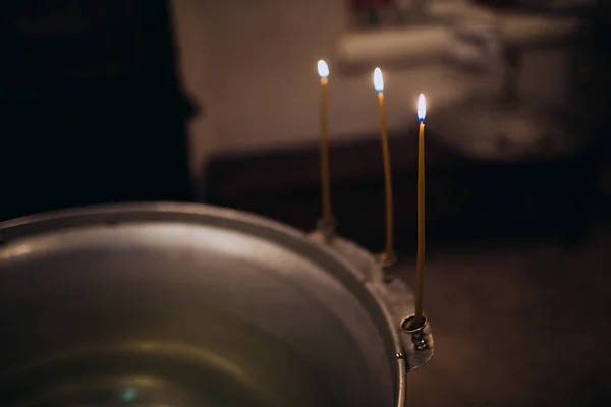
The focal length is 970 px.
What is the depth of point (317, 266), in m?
0.849
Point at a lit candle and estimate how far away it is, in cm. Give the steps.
Location: (420, 212)
Endpoints: (418, 326), (422, 94)
Size in the image = √((422 - 418)² + (326 - 94)²) = 232 px
Physical size ≈ 18.5 cm
Depth = focal length · physical size / size in the image = 970 · 18.5 / 232 = 77.3 cm
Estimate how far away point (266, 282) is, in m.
0.853
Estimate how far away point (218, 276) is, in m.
0.865
